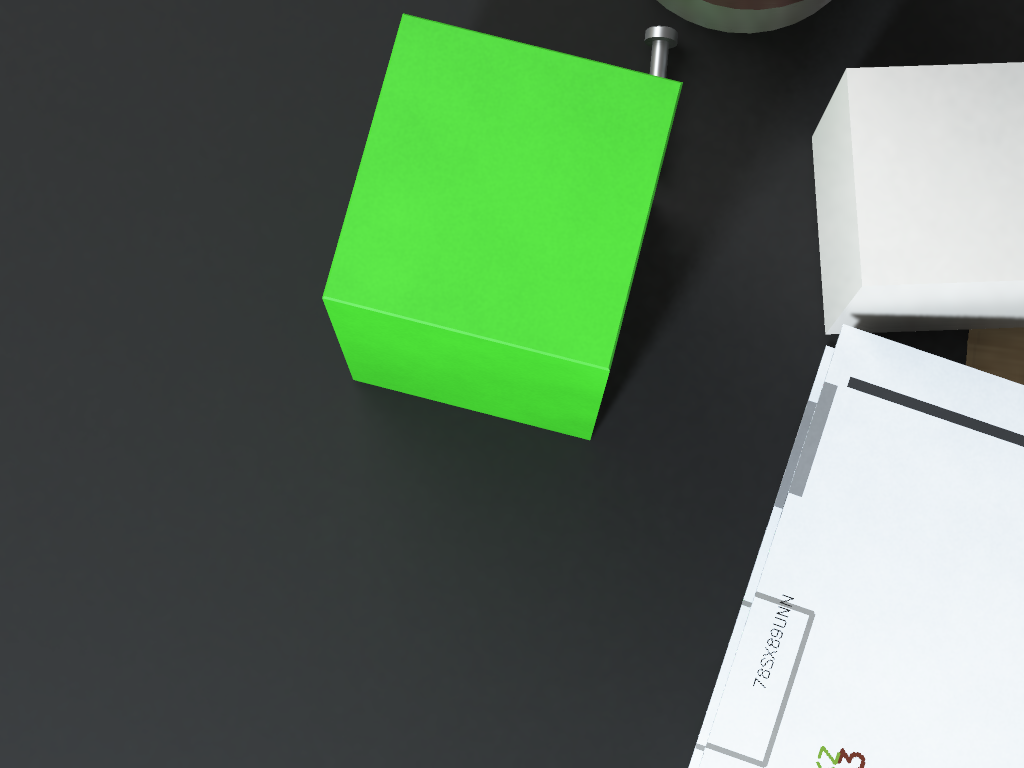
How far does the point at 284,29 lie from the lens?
0.47 meters

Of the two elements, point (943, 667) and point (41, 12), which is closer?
point (943, 667)

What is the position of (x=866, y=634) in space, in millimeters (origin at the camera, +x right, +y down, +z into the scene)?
(74, 52, 416)

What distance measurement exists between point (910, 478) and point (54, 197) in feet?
0.67

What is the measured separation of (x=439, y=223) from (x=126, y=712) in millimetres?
139

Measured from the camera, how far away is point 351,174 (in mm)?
459

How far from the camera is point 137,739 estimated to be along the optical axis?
435 millimetres

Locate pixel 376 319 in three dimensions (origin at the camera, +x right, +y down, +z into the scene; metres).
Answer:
(-0.026, -0.012, 0.377)

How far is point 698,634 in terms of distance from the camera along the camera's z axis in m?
0.44

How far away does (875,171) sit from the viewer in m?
0.41

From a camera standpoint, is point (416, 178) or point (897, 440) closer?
point (416, 178)

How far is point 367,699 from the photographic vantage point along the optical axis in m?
0.44

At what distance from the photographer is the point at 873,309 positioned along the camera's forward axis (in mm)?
428

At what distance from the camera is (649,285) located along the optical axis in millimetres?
454

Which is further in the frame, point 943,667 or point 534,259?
point 943,667

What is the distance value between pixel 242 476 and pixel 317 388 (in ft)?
0.09

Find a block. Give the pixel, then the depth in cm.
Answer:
(497, 224), 37.3 cm

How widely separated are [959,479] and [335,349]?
0.462 feet
